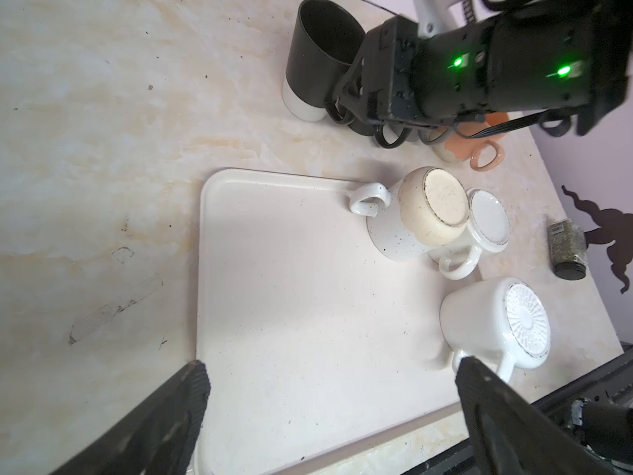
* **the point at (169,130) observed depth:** 29 cm.
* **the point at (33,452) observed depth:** 19 cm.
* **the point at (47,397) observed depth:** 20 cm.
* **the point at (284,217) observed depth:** 30 cm.
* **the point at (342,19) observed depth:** 31 cm.
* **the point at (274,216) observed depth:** 30 cm.
